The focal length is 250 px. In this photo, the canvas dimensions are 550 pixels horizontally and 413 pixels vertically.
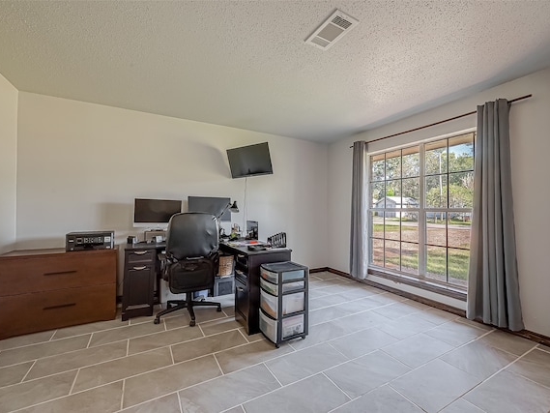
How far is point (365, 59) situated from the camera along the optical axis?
7.18 feet

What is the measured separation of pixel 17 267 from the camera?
2447 mm

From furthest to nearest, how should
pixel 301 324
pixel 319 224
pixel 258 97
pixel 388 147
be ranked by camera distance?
pixel 319 224
pixel 388 147
pixel 258 97
pixel 301 324

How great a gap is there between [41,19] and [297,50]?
1.87 m

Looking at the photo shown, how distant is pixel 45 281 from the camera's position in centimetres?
255

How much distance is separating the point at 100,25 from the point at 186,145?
1.94 m

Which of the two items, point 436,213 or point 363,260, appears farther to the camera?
point 363,260

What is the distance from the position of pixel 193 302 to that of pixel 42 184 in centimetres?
224

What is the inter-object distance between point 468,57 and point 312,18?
147cm

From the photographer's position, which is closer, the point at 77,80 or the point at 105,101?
the point at 77,80

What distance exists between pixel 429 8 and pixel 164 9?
1752 millimetres

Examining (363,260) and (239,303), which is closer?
(239,303)

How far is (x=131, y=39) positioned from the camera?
1988mm

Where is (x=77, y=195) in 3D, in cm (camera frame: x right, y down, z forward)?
(-241, -13, 313)

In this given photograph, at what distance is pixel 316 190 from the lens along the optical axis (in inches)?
195

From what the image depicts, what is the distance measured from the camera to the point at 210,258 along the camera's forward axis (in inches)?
111

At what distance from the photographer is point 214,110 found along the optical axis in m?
3.39

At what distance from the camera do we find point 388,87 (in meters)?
2.69

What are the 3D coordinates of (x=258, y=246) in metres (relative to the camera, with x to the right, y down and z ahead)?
(-0.18, 0.45, 2.84)

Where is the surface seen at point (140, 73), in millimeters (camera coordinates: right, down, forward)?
(-1309, -1303, 2473)

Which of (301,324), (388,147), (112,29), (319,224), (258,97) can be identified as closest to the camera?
(112,29)

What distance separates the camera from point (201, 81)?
2629mm

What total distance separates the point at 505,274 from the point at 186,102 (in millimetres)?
4001
